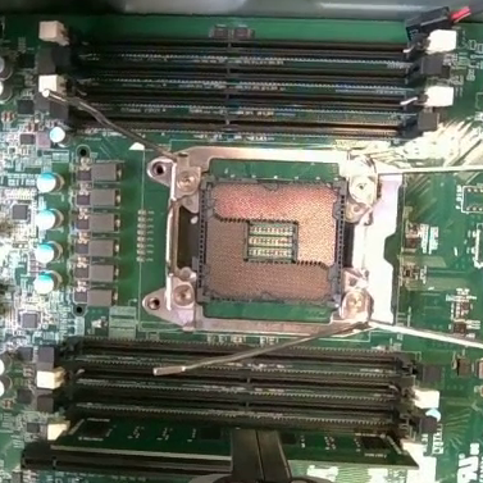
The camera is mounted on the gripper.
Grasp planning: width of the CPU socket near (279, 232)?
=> approx. 3.4 in
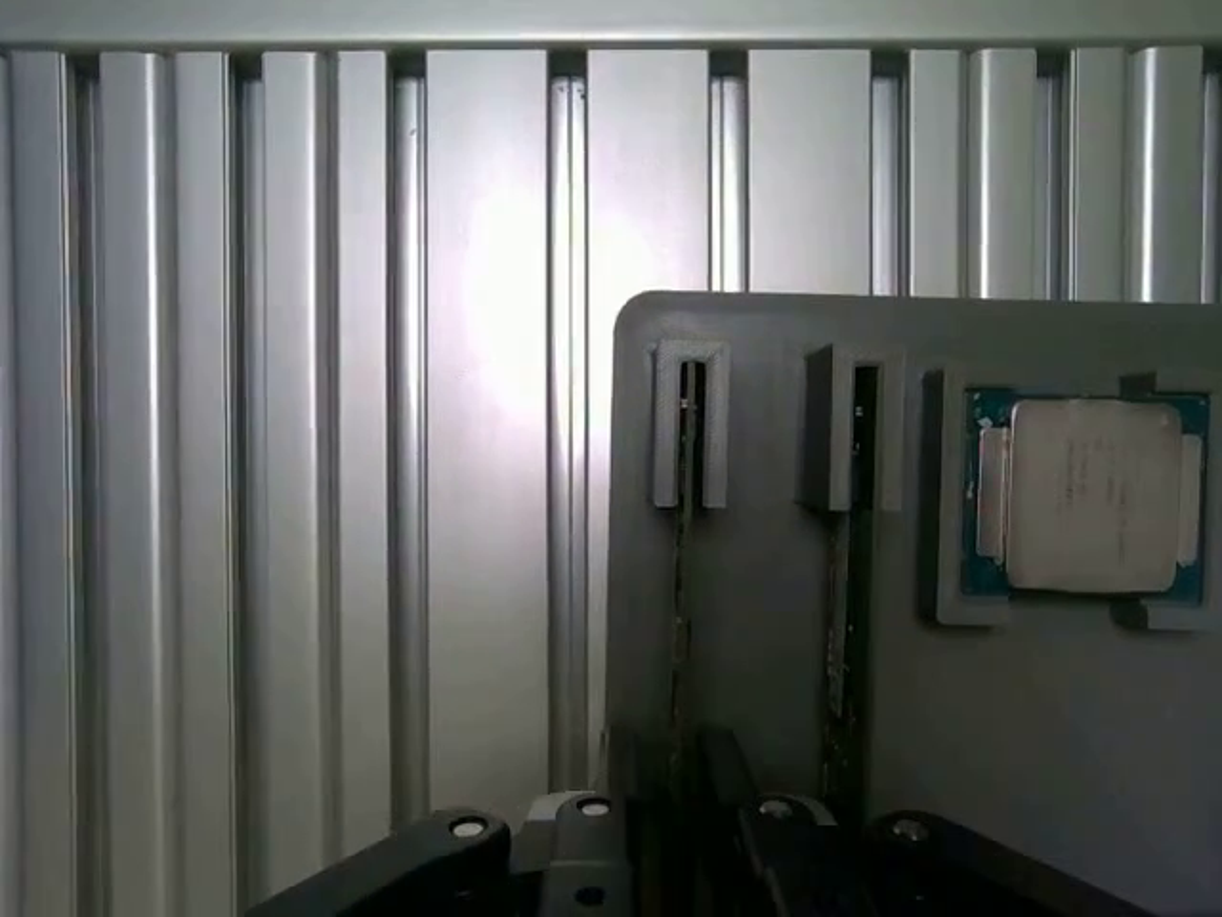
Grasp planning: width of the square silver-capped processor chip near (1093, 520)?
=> approx. 1.5 in
